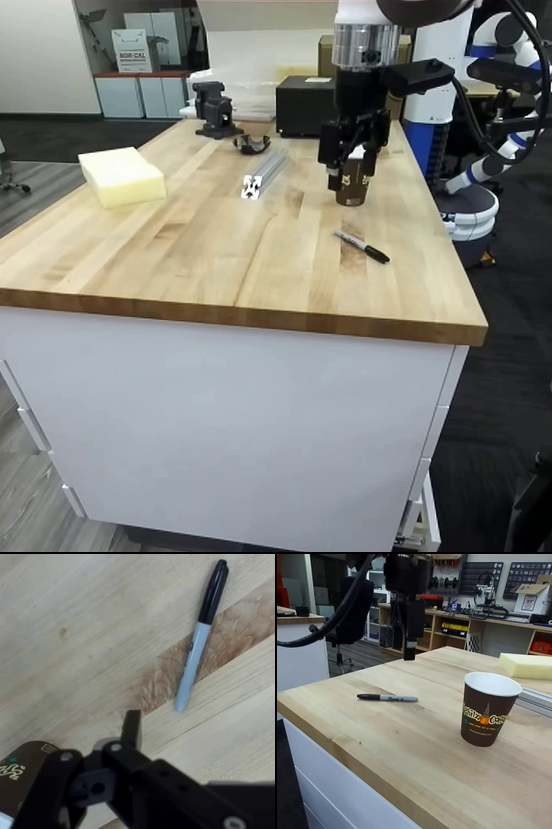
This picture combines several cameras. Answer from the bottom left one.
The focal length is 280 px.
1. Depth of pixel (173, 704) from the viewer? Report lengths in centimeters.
27.1
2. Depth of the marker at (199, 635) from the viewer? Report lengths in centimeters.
23.5
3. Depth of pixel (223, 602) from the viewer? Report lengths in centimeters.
23.5
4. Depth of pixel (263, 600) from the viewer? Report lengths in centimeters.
23.1
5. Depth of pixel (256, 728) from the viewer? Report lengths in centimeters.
27.3
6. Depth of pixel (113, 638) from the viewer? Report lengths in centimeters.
25.4
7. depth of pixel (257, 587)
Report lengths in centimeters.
22.8
